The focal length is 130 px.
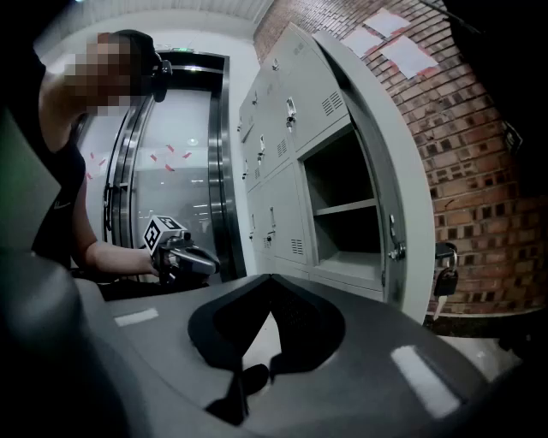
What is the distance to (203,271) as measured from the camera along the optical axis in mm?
223

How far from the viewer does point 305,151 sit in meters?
0.437

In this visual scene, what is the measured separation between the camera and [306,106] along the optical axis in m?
0.393

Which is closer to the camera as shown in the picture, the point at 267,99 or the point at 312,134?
the point at 312,134

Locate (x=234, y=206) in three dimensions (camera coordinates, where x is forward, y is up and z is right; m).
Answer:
(0.950, 0.075, -0.303)

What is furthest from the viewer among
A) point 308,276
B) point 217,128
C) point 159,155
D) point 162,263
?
point 217,128

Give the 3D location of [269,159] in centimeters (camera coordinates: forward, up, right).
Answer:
(65.6, 30.5, -2.7)

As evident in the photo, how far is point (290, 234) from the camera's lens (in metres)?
0.563

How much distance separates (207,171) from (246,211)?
21.11 inches

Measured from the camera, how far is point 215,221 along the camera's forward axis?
1.022 m

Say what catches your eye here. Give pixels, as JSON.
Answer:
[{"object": "brick wall", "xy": [480, 172]}]

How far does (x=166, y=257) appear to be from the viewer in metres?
0.213

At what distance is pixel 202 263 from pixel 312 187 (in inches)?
17.52

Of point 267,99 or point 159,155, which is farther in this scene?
point 159,155

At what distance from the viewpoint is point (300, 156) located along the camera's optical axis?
0.463m

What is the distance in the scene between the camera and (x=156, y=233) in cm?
21.6

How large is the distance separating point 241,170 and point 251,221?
424 mm

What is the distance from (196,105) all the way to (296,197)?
1597 millimetres
